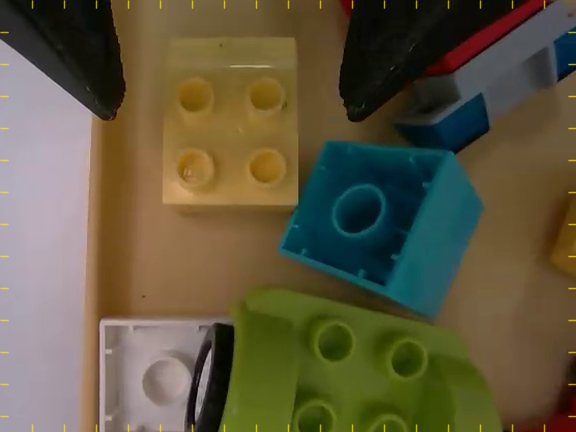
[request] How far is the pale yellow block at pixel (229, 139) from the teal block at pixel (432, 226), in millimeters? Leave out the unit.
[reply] 49
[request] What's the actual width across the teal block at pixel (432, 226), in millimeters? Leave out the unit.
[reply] 42
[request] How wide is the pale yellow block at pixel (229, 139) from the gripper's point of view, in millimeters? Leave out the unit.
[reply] 32
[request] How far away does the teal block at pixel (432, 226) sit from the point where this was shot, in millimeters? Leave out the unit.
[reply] 86
